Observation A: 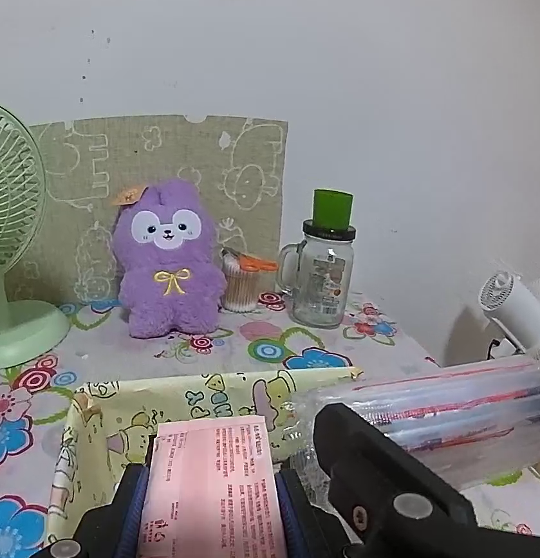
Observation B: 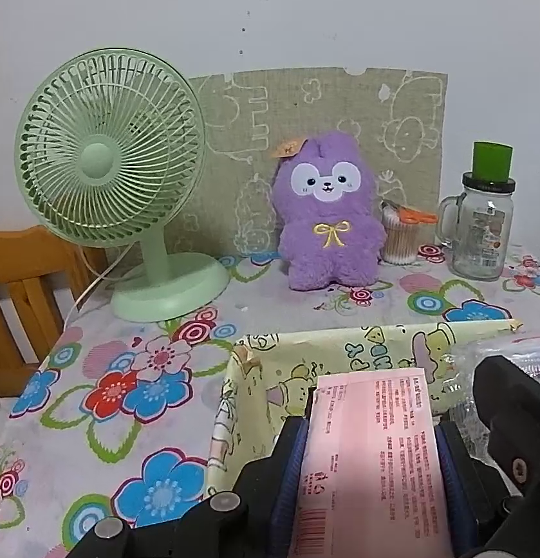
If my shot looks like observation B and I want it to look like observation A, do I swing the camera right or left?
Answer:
right
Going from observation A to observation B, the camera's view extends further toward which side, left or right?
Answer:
left
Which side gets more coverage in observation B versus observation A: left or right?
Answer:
left
